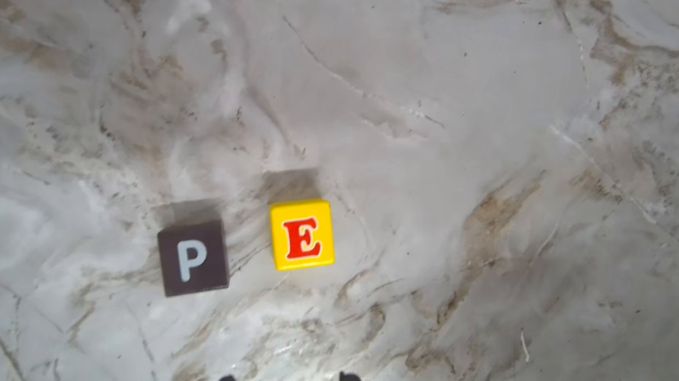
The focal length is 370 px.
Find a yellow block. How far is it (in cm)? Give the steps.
Position in the image: (301, 222)
Edges: (299, 202), (305, 267)
Size in pixels = √((305 - 299)² + (267 - 202)²) = 65 px
Physical size ≈ 2.9 cm
Depth = focal length × physical size / size in pixels = 370 × 2.9 / 65 = 16.5 cm
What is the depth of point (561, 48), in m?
0.204
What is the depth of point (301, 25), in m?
0.188
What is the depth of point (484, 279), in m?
0.207
